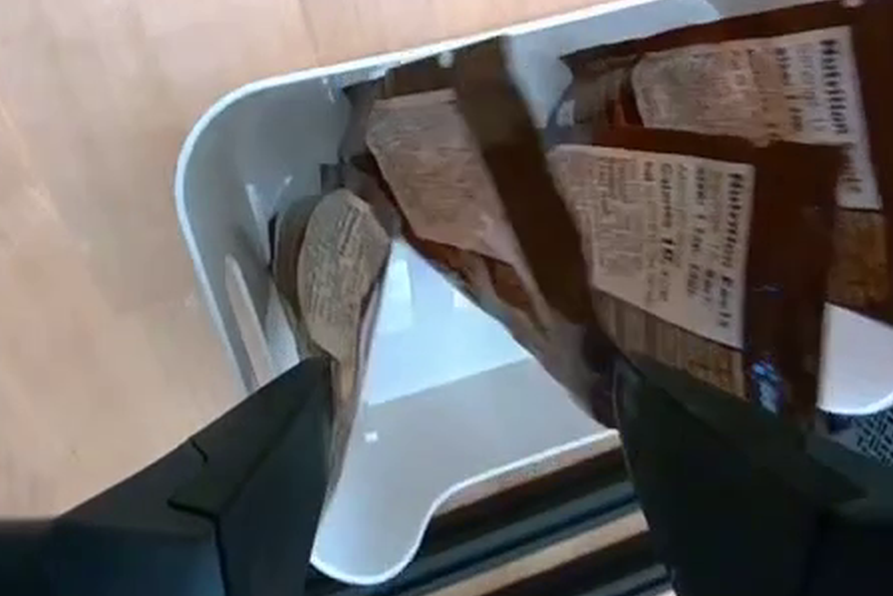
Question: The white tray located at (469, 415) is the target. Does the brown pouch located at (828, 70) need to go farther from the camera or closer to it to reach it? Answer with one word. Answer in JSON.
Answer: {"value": "farther"}

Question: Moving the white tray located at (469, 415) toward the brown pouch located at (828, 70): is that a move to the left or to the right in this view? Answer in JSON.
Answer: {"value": "right"}

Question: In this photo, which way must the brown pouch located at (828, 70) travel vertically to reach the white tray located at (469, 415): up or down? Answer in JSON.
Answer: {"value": "down"}

